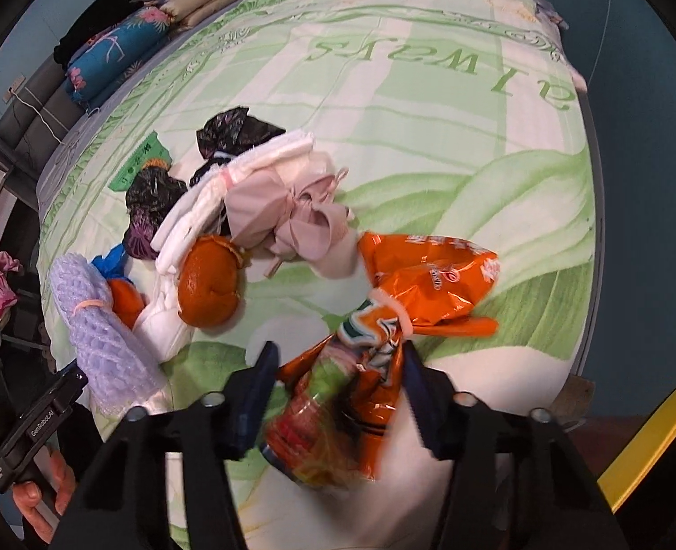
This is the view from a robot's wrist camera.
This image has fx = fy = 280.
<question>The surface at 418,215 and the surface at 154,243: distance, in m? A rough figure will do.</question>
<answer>About 0.18 meters.</answer>
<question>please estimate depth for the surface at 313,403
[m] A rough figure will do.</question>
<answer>About 0.09 meters.</answer>
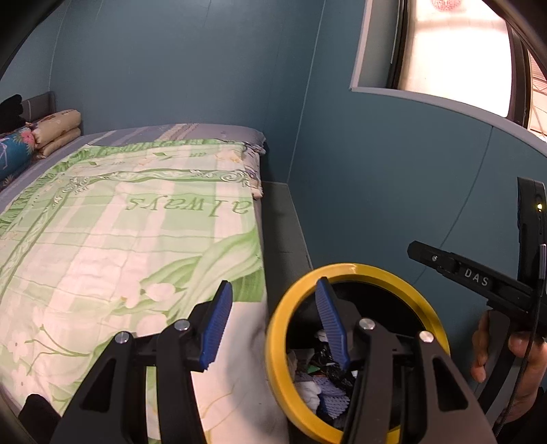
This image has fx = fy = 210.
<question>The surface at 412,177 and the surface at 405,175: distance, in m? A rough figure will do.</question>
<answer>About 0.03 meters.</answer>
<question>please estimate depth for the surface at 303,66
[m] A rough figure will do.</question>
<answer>About 1.22 meters.</answer>
